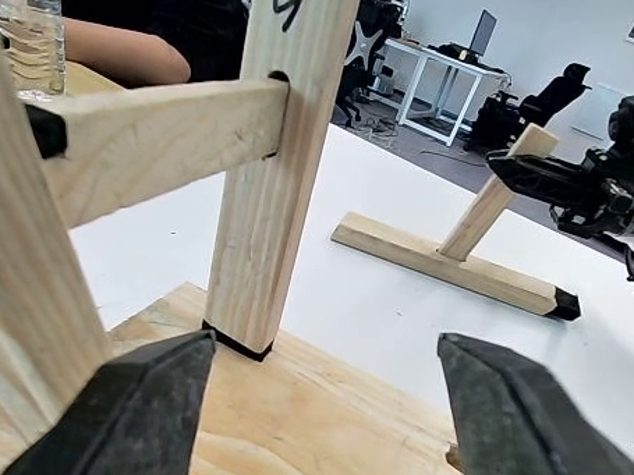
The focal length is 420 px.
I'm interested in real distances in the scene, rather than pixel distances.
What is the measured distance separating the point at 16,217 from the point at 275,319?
0.478ft

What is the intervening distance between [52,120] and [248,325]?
135 mm

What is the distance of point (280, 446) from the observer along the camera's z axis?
0.555ft

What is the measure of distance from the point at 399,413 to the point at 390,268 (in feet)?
0.651

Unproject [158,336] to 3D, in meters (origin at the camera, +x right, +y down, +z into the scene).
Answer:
(-0.079, 0.049, 0.203)

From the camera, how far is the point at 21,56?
1.653ft

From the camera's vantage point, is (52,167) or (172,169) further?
(172,169)

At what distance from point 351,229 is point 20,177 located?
333 mm

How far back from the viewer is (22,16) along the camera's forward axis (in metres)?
0.488

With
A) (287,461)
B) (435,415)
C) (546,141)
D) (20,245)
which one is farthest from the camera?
(546,141)

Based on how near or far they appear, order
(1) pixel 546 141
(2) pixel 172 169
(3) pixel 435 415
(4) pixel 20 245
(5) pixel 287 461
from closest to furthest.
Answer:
1. (4) pixel 20 245
2. (2) pixel 172 169
3. (5) pixel 287 461
4. (3) pixel 435 415
5. (1) pixel 546 141

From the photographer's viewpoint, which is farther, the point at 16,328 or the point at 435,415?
the point at 435,415

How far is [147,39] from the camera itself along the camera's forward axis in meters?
0.762

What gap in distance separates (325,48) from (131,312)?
0.599 ft

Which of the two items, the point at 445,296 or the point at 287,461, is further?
the point at 445,296

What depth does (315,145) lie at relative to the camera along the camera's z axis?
0.176 m

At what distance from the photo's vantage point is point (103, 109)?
0.099 meters

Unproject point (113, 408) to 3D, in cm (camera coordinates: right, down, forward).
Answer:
(-3.0, 2.5, 5.9)

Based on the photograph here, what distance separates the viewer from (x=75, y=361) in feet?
0.301

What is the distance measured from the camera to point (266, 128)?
0.534 feet

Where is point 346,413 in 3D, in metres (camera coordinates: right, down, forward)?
(0.014, 0.085, 0.195)

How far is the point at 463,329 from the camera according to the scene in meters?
0.342

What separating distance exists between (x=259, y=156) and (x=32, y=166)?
95 millimetres
